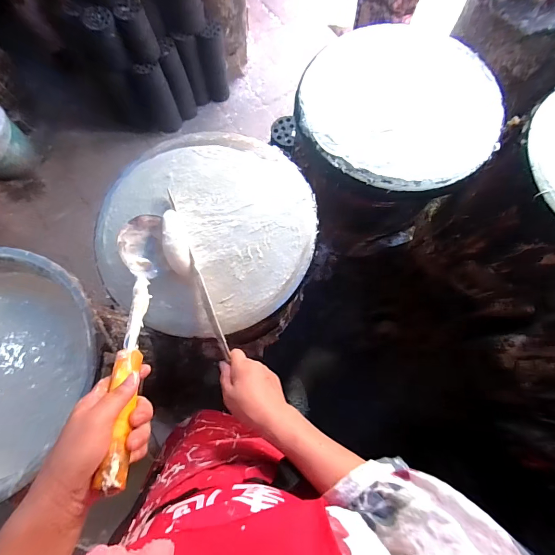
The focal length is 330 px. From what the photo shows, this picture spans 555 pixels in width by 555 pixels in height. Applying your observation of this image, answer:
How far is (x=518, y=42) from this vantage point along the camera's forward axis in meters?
0.73

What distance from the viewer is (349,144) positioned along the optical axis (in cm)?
59.6

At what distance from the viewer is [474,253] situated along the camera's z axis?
0.79 meters

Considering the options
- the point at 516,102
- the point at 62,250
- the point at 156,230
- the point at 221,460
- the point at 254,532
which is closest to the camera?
the point at 254,532

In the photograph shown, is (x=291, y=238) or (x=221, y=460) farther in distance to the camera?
(x=291, y=238)

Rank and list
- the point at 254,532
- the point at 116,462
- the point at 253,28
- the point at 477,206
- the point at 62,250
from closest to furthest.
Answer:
the point at 254,532 → the point at 116,462 → the point at 477,206 → the point at 62,250 → the point at 253,28

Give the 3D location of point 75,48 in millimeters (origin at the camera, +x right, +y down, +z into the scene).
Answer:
(-960, -1088, 1565)

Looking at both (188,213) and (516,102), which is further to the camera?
(516,102)

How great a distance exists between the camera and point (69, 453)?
0.927 feet

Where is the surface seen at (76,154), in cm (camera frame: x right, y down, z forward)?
(-98.4, -60.2, 161.5)

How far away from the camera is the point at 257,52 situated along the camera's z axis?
5.725 feet

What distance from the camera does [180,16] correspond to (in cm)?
123.5

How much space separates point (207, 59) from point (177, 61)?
134 millimetres

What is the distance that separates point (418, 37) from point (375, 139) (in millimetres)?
266

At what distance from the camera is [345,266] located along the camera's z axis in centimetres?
127.7

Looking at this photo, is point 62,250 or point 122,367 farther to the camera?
point 62,250

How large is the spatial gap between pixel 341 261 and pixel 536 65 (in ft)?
2.50

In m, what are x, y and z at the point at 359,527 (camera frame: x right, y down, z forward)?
(0.073, 0.221, 0.292)

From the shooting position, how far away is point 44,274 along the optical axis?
0.71m

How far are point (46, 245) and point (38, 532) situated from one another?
155.7 cm

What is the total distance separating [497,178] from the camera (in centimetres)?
67.0

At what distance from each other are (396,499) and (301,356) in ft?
3.19

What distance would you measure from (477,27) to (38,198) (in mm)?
1753
